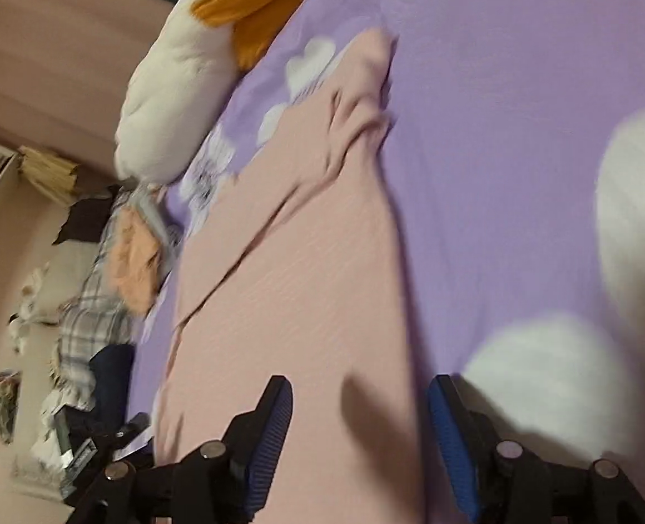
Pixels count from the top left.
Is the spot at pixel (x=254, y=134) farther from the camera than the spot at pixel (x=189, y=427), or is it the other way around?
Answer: The spot at pixel (x=254, y=134).
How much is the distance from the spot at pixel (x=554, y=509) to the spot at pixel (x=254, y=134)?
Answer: Roughly 53.4 cm.
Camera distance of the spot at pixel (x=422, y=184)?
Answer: Roughly 15.8 cm.
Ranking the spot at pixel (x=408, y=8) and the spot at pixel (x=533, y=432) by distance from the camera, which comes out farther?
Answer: The spot at pixel (x=408, y=8).
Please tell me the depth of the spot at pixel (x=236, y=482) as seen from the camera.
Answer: Roughly 6.8 cm.
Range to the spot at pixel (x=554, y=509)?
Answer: Roughly 5.1 cm.
